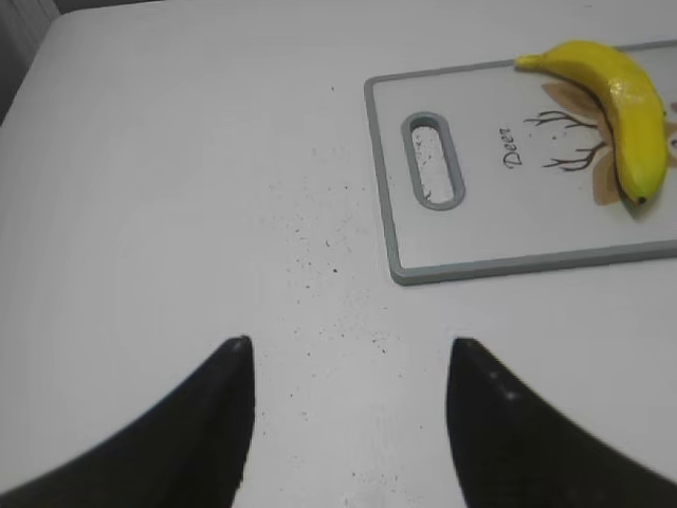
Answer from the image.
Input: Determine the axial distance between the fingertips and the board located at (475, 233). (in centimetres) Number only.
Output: 26.5
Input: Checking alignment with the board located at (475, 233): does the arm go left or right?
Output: right
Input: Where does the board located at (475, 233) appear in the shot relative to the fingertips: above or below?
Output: above
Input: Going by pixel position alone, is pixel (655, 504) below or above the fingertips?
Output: below
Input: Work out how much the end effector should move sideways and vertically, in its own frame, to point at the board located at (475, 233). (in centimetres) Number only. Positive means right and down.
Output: [9.7, 6.0]
